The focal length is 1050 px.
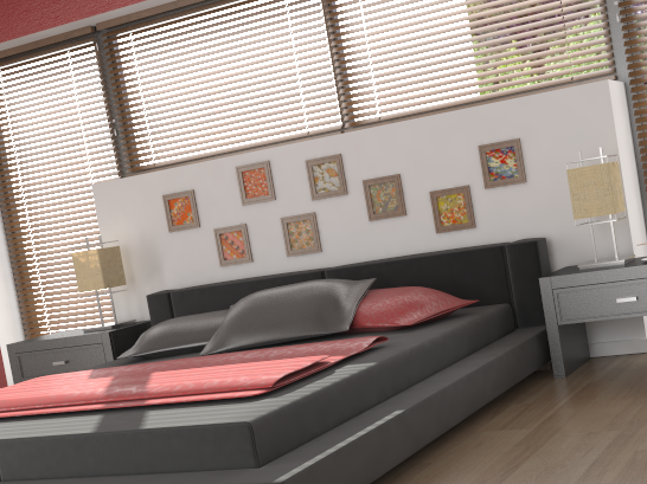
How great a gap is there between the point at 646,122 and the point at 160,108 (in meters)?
2.73

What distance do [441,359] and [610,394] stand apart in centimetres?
63

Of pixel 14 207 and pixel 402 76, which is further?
pixel 14 207

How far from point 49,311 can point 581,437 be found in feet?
13.6

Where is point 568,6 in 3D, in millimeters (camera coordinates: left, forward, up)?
(-1140, 4866, 1099)

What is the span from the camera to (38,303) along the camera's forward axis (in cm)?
654

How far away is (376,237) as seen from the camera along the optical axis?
509 centimetres

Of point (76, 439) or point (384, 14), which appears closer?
point (76, 439)

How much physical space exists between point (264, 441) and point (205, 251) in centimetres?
287

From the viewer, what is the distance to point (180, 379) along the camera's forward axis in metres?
3.47

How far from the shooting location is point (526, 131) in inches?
184

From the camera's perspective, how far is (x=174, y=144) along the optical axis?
6.02m

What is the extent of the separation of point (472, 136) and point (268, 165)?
110 centimetres

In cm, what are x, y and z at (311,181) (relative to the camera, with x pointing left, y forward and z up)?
(6, 522, 30)

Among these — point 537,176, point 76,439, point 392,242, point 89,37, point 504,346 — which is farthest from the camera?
point 89,37

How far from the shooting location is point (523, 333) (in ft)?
14.5

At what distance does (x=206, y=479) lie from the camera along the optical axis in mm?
2715

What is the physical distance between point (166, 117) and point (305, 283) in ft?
5.96

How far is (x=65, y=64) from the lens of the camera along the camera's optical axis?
6.27m

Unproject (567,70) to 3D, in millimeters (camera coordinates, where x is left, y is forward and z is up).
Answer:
(-1132, 4845, 800)

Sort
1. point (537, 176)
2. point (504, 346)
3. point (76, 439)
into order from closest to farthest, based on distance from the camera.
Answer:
point (76, 439) → point (504, 346) → point (537, 176)

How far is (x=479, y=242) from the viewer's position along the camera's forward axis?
4829 mm

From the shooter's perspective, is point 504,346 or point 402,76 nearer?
point 504,346
